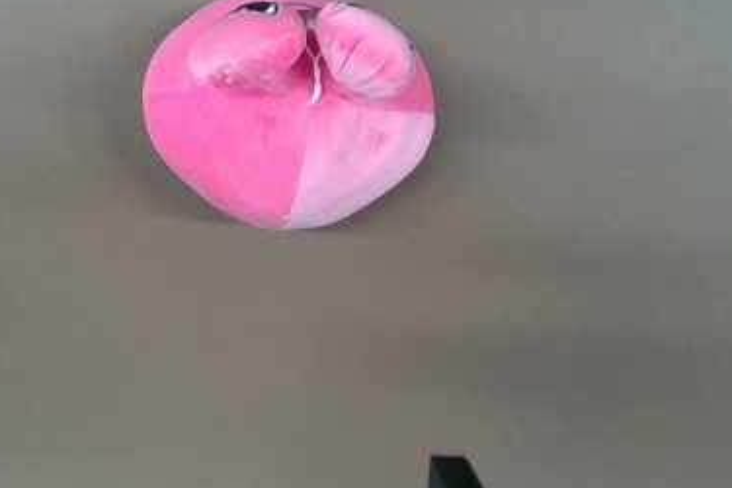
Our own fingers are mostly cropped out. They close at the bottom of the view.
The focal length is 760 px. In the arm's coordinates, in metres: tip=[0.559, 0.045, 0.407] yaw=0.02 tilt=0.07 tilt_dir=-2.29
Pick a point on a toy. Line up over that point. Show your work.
Toy: at (287, 110)
Going straight down, the gripper lands at: (265, 219)
Error right in the image ≈ 0.014 m
Error up in the image ≈ 0.066 m
Image right, in the arm's axes = (cos(yaw), sin(yaw)) = (cos(0.02), sin(0.02)) = (1.000, 0.020)
Image up, in the arm's axes = (-sin(yaw), cos(yaw)) = (-0.020, 1.000)
Move = error right * image right + error up * image up = 0.014 * (1.000, 0.020) + 0.066 * (-0.020, 1.000) = (0.013, 0.066) m
Target = tip + move = (0.559, 0.045) + (0.013, 0.066) = (0.572, 0.111) m
Distance to move = sqrt(0.013^2 + 0.066^2) = 0.067 m
Lined up already (within 0.02 m)? 0.067 >= 0.02, so no
